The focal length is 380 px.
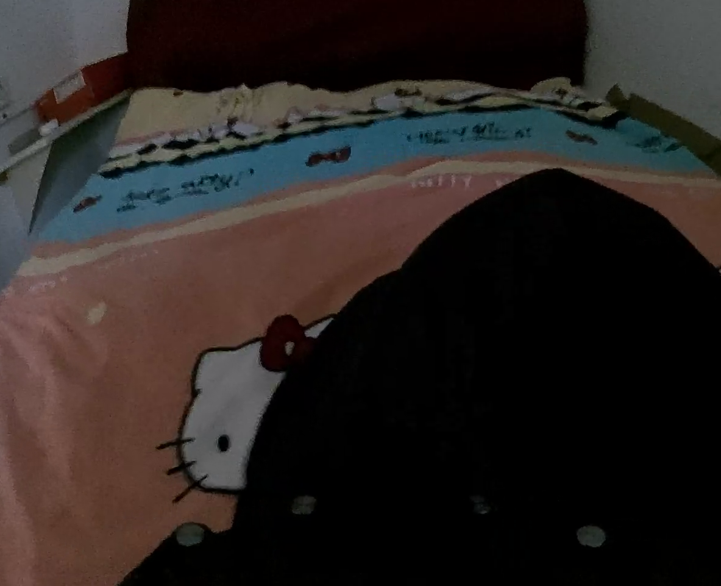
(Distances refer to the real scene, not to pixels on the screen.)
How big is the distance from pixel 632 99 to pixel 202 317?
1279 millimetres

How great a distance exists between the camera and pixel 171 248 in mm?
421

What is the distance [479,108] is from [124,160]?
847 mm

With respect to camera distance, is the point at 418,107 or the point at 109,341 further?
the point at 418,107

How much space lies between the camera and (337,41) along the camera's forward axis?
905 millimetres

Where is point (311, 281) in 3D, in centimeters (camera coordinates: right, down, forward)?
(-4.5, -1.1, 34.7)

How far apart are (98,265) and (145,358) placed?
23.5 cm

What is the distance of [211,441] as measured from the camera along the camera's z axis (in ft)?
0.72

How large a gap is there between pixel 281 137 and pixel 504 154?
1.397 ft

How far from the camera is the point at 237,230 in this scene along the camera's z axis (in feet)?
1.43

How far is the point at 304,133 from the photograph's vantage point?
2.314ft

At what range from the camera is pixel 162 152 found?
2.377 ft

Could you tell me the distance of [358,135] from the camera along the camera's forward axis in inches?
26.66

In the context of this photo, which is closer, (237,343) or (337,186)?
(237,343)

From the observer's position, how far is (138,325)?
311 millimetres

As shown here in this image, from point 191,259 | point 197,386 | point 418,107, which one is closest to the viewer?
point 197,386

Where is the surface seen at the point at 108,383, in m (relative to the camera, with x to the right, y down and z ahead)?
(-0.213, 0.068, 0.256)
